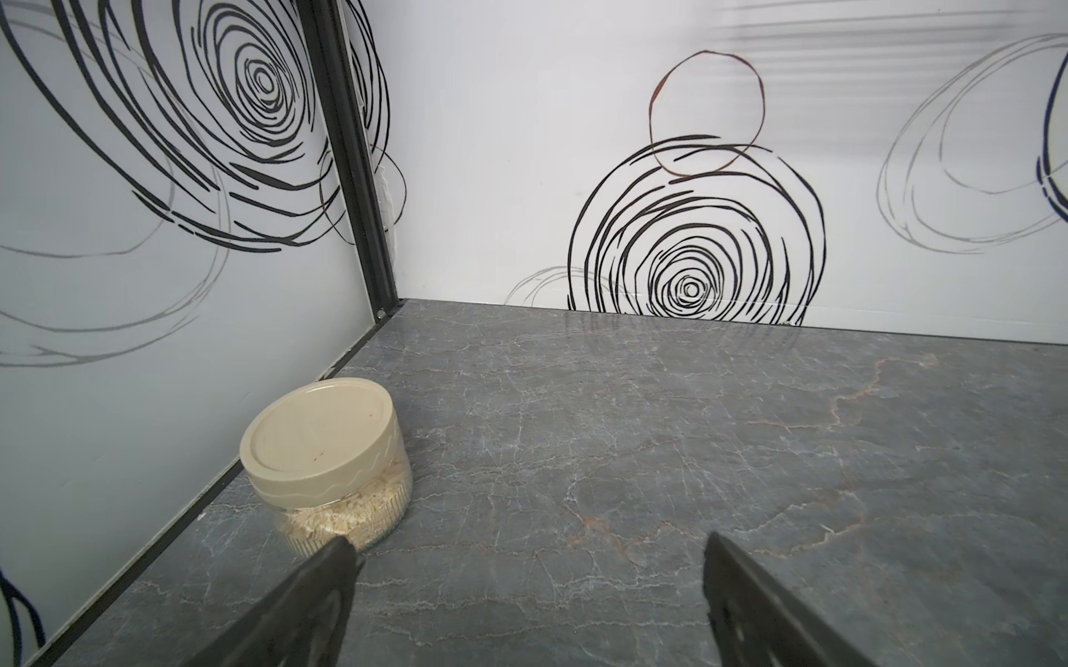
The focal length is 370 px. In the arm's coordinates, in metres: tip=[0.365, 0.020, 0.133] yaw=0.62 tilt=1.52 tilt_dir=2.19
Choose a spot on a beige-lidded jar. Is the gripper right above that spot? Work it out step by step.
Beige-lidded jar: at (323, 456)
Going straight down, the gripper lands: below the picture
Gap right in the picture ~ -0.108 m
Gap up in the picture ~ 0.087 m
Picture right, in the arm's axes = (cos(yaw), sin(yaw)) = (cos(0.62), sin(0.62)) = (0.814, 0.581)
Picture up, in the arm's axes = (-sin(yaw), cos(yaw)) = (-0.581, 0.814)
Move = gap right * picture right + gap up * picture up = -0.108 * (0.814, 0.581) + 0.087 * (-0.581, 0.814) = (-0.138, 0.008) m
New position = tip + move = (0.365, 0.020) + (-0.138, 0.008) = (0.227, 0.028) m
Distance to move = sqrt((-0.138)**2 + 0.008**2) = 0.138 m
Lined up (within 0.02 m)? 0.138 >= 0.02, so no
